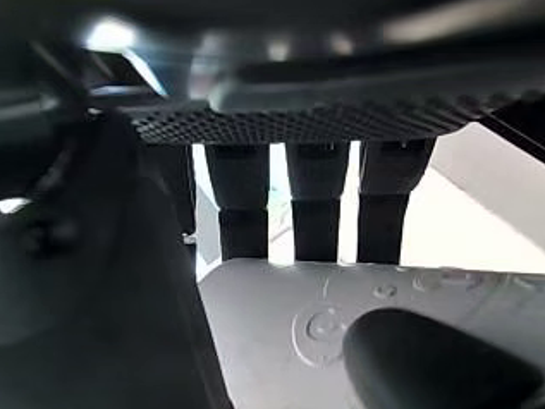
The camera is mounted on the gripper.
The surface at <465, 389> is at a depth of 6.9 cm.
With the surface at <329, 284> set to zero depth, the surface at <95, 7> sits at -6.9 cm.
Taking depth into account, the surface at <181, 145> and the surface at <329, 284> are 4.5 cm apart.
